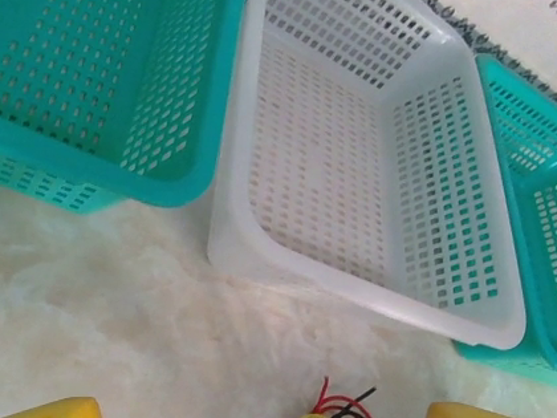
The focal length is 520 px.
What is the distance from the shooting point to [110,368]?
30.7 centimetres

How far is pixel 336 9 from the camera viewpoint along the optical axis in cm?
52.7

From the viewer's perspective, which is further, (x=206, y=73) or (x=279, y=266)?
(x=206, y=73)

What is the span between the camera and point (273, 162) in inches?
18.03

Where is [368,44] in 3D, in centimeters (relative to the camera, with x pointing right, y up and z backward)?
(9.3, 17.1, -55.7)

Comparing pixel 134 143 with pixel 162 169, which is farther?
pixel 134 143

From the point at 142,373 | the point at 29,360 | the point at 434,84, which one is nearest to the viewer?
the point at 29,360

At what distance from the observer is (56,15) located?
39.5 cm

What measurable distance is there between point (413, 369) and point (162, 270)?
244mm

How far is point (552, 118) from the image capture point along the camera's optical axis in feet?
2.14

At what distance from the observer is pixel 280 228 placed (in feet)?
1.41

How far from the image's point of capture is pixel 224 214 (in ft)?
0.97

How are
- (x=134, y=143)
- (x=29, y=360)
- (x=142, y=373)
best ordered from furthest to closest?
(x=134, y=143) > (x=142, y=373) > (x=29, y=360)

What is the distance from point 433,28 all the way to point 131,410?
463 mm

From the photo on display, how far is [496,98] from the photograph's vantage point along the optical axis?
2.045 feet

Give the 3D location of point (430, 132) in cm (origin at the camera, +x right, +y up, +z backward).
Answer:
(15.4, 7.8, -54.2)

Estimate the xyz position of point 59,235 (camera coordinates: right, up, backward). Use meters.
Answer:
(-0.139, -0.017, -0.325)

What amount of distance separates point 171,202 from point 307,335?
19.5cm

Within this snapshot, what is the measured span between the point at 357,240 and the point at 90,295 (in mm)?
247

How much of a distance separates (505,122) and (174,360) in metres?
0.51

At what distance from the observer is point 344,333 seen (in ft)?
1.41

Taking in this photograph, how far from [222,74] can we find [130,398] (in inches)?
8.00

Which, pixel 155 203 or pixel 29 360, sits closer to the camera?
pixel 155 203
